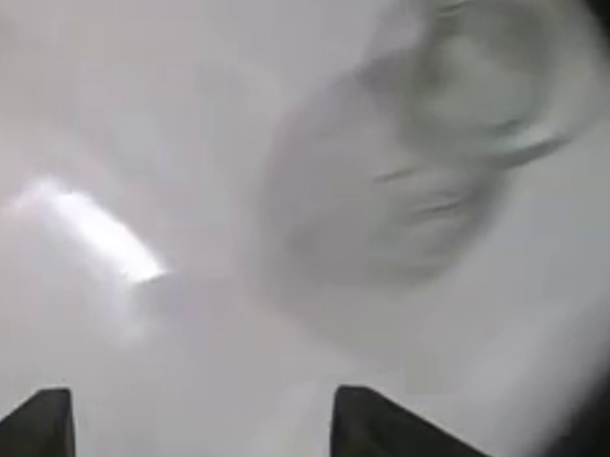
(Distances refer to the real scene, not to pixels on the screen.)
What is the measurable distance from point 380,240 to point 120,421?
12.0cm

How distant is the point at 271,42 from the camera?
34.7 cm

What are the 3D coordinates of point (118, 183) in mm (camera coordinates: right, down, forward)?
(-73, -18, 322)

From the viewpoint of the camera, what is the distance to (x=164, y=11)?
13.53 inches

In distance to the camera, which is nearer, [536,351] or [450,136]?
[450,136]

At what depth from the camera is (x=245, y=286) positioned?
12.63 inches

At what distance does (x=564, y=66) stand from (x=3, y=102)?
210 mm

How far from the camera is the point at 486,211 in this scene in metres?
0.342

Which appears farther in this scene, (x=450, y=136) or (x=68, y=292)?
(x=68, y=292)

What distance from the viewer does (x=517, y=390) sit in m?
0.328

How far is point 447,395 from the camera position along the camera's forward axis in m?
0.323

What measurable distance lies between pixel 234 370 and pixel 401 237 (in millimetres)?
82

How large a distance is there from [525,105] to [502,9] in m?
0.022

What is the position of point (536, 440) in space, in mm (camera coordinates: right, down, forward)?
(82, 77, 325)

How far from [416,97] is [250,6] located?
16.5cm

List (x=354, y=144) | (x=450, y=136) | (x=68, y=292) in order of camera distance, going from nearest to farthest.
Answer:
(x=450, y=136) < (x=68, y=292) < (x=354, y=144)

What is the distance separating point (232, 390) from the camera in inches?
12.20

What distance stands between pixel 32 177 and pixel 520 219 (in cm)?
18.9

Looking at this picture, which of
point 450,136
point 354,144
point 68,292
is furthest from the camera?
point 354,144

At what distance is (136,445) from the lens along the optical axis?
0.299 meters

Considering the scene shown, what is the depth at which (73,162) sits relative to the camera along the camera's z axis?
32.1 centimetres

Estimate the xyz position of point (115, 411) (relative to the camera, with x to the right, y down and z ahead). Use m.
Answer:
(-0.070, 0.067, 0.300)
